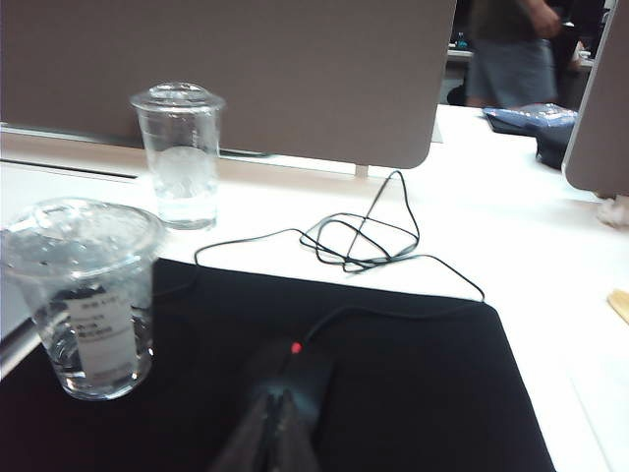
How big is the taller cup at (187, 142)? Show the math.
True size: about 16.1 cm
Opposite edges: (173, 83), (208, 226)
Apparent size = sqrt((208 - 173)^2 + (226 - 83)^2) = 147 px
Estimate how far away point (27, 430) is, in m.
0.27
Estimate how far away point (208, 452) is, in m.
0.26
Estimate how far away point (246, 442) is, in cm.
8.1
